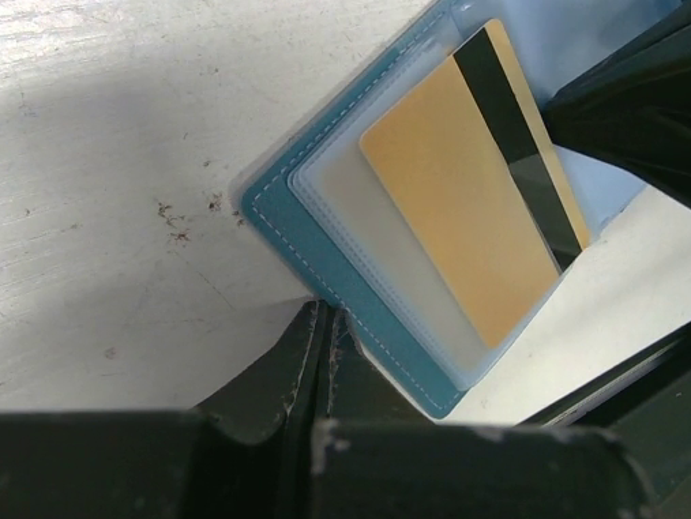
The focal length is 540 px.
the spot at (526,312) distance to camera ... 7.1 inches
farther from camera (the spot at (254,175) vs the spot at (361,371)) ... the spot at (254,175)
the spot at (311,244) distance from lens ... 5.6 inches
distance the spot at (361,371) to the spot at (254,175) ... 2.4 inches
distance camera to the spot at (687,180) ... 5.5 inches
